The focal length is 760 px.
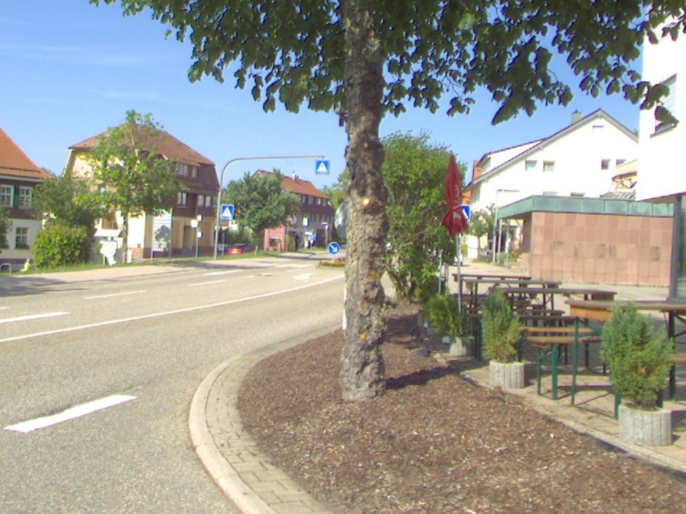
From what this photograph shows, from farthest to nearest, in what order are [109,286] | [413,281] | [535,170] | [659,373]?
[535,170] > [109,286] > [413,281] > [659,373]

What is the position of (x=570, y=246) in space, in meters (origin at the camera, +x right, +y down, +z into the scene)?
(9.29, -0.46, 33.55)

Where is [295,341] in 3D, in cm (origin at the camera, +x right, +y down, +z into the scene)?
(-73, 121, 1156)

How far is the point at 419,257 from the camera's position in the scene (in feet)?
55.9

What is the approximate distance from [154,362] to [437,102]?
178 inches

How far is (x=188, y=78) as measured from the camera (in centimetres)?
839

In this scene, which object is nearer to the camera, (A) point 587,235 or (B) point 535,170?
(A) point 587,235

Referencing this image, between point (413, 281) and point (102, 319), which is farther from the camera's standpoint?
point (413, 281)

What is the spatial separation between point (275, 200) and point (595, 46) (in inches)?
1876

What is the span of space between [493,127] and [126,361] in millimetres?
5093

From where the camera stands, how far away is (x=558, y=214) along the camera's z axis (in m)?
33.6

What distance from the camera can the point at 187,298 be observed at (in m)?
18.7

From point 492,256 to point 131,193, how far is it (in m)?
42.9

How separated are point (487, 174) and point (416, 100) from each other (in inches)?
2420

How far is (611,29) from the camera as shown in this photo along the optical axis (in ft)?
24.2

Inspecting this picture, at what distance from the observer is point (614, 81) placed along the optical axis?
26.7 ft

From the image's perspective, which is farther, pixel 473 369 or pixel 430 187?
pixel 430 187

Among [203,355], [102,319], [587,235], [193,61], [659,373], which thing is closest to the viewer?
[659,373]

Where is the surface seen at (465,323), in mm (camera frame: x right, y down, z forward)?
(1322, 701, 8775)

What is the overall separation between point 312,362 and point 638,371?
169 inches

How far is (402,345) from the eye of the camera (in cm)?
976

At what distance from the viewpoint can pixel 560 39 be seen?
25.6 feet

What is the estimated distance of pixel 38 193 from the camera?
6077cm
